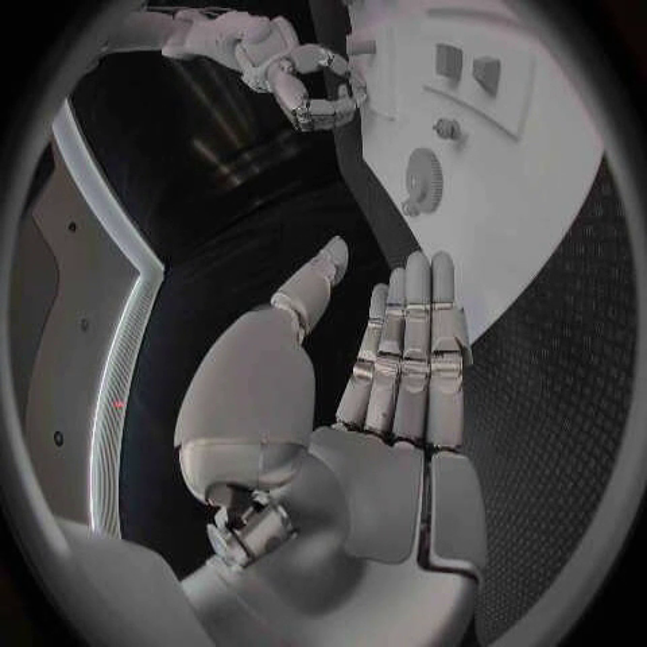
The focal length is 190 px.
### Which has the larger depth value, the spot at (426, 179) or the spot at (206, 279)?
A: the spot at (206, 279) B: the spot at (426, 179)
A

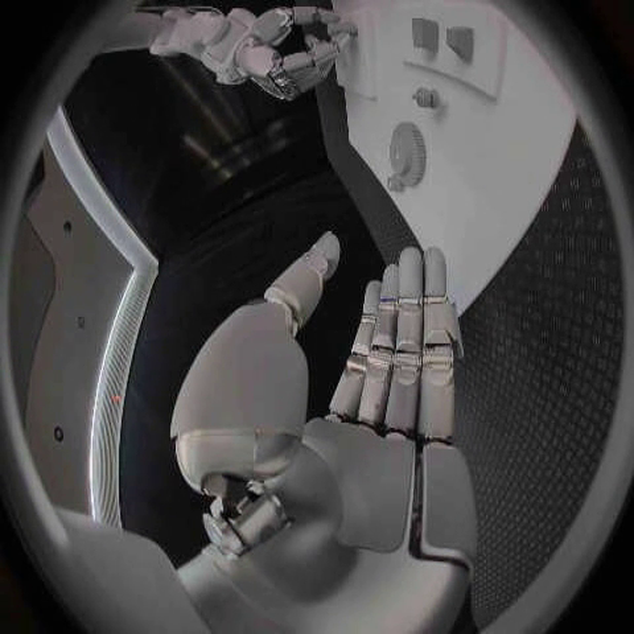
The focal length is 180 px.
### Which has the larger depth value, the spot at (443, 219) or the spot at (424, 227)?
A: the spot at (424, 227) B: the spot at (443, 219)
A

